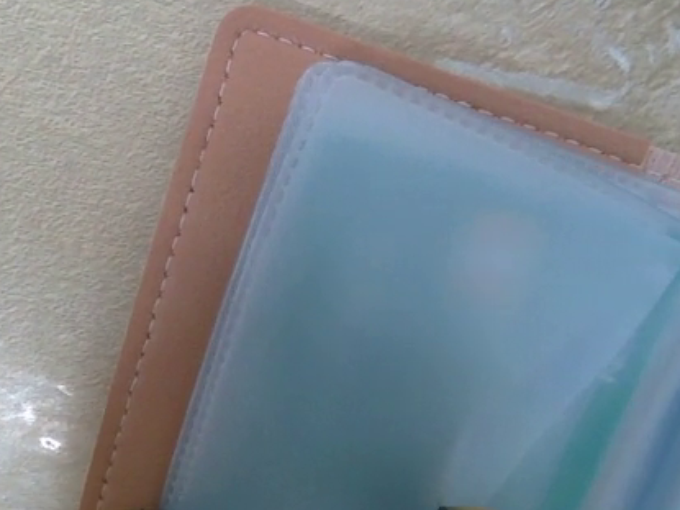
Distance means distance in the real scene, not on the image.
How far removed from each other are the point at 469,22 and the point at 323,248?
3.6 centimetres

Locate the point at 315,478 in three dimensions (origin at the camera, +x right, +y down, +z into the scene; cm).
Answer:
(-0.3, 3.0, 8.6)

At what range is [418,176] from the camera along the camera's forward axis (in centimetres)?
8.2

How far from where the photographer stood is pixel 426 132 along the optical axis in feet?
0.269

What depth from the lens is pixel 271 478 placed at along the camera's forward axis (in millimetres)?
86

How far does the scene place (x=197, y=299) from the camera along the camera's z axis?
8.8cm

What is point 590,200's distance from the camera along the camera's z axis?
0.084m

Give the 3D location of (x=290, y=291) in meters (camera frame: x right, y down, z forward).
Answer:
(-0.006, 0.005, 0.083)

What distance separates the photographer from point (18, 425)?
9.2 cm

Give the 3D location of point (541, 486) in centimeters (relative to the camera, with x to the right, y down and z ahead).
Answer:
(2.8, 3.2, 9.0)

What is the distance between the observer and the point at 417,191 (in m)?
0.082

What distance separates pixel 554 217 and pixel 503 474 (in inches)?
1.39

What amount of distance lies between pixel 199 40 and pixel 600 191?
5.6 centimetres

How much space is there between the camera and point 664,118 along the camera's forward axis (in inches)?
3.65

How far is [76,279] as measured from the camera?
0.090 m

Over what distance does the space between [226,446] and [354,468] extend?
0.058 feet

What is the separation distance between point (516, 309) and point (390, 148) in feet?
0.086
